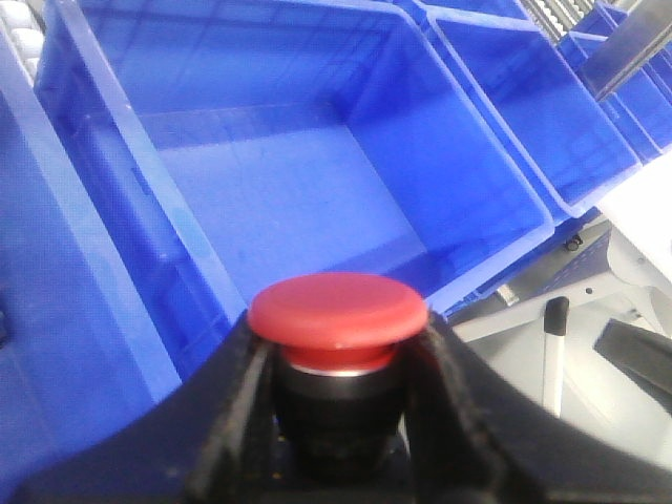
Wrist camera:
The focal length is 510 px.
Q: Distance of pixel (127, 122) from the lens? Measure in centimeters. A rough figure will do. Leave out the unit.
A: 30
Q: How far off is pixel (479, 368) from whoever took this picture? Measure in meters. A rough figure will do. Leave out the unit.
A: 0.08
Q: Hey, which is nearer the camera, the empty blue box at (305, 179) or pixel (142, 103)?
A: pixel (142, 103)
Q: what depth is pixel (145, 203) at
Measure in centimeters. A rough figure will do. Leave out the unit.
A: 30
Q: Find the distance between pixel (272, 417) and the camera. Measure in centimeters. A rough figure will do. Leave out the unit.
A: 9
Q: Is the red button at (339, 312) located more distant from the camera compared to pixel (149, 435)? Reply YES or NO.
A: YES.
